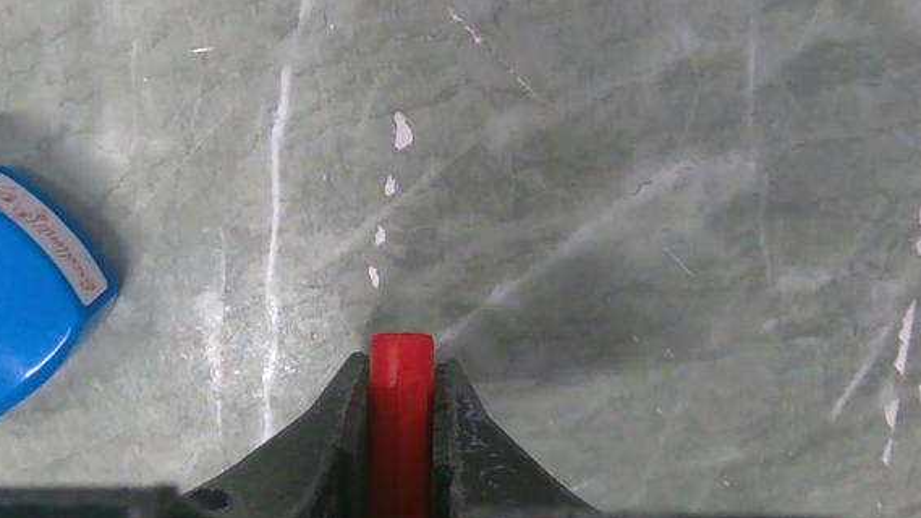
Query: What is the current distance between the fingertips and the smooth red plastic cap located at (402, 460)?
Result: 3.9 cm in a straight line.
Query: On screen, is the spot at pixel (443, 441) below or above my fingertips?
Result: In the image, the spot at pixel (443, 441) is below the fingertips.
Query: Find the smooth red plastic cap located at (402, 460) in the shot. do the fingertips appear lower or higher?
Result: In the shot, the fingertips appear higher than the smooth red plastic cap located at (402, 460).
